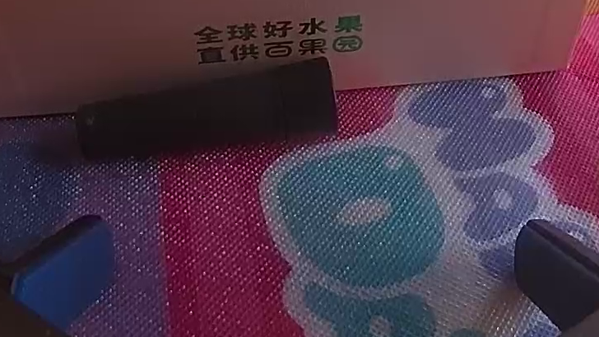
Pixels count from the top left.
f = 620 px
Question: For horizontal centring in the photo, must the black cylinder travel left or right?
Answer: right

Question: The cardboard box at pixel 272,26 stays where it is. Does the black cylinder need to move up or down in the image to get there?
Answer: up

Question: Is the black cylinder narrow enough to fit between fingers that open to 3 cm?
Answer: yes

